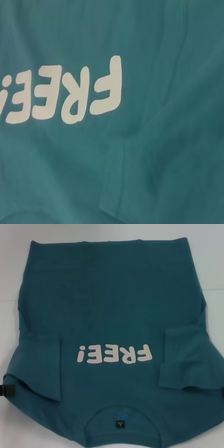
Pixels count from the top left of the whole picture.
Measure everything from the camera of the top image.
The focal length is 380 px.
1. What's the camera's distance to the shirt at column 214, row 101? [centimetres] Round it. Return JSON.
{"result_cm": 25}
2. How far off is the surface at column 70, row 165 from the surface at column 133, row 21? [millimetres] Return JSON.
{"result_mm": 132}
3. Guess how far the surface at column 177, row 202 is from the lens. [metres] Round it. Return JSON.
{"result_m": 0.24}
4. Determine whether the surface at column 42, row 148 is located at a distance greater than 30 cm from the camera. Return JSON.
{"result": true}
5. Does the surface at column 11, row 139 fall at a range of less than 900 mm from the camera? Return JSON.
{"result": true}
